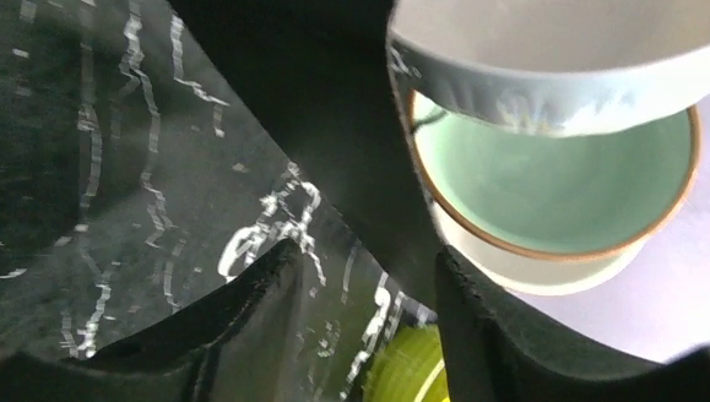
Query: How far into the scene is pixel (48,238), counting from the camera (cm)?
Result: It's roughly 13.3cm from the lens.
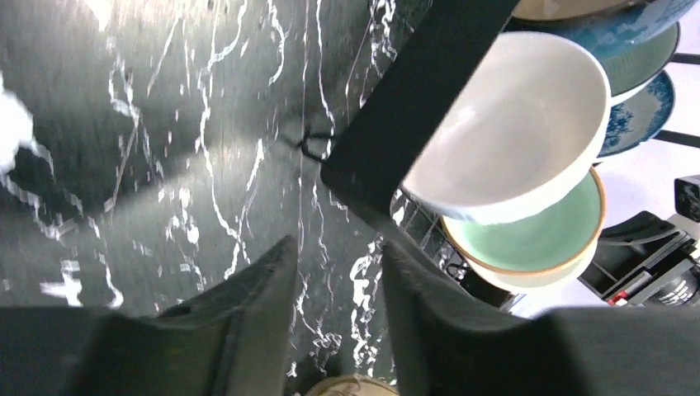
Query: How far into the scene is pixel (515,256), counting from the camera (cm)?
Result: It's roughly 28.2cm from the lens.
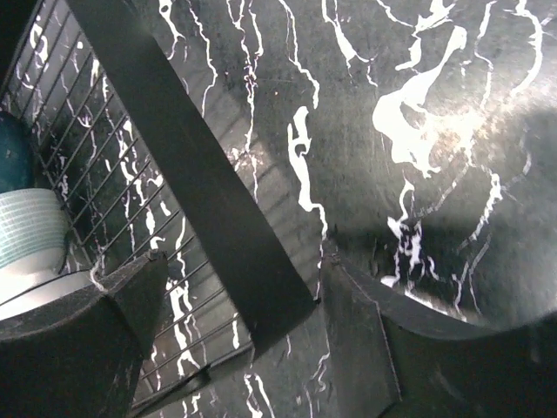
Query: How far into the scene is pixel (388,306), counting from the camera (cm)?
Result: It's roughly 8.8cm from the lens.
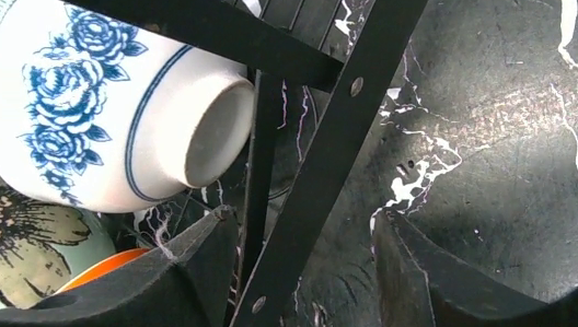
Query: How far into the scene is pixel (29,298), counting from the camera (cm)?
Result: It's roughly 20.7cm from the lens.
